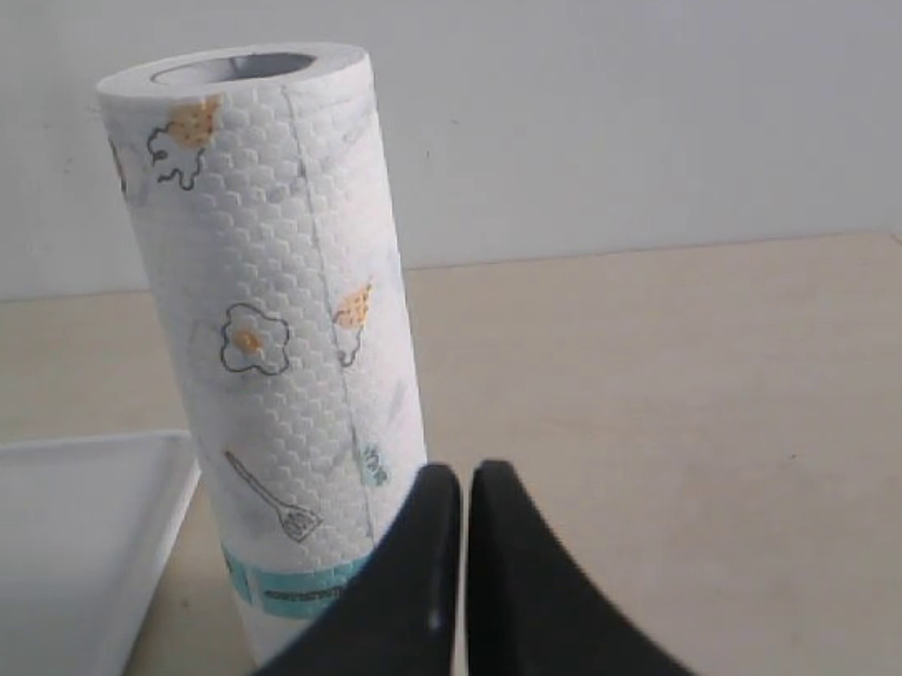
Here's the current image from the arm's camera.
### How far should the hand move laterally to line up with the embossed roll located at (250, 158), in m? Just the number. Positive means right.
-0.058

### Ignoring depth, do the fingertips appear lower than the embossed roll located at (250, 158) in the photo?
yes

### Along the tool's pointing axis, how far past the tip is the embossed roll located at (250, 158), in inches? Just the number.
4.8

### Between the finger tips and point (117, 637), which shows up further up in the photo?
the finger tips

